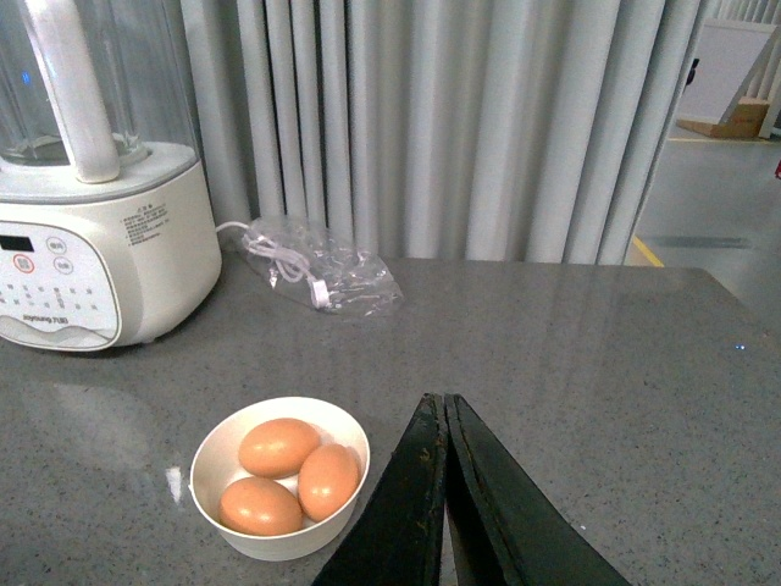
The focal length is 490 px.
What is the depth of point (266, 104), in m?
0.617
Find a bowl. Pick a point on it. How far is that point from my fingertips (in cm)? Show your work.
Where the fingertips would meet: at (429, 408), depth ~ 10.0 cm
Bowl: at (215, 469), depth ~ 34.0 cm
Forward = object depth - fingertip depth = 34.0 - 10.0 = 24.0 cm
Right of the fingertips ~ -13.1 cm
Down from the fingertips ~ 9.7 cm
Straight-line distance = sqrt(forward**2 + right**2 + down**2) = sqrt(24.0**2 + (-13.1)**2 + 9.7**2) = 29.0 cm
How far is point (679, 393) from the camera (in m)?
0.465
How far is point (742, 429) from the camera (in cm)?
42.4
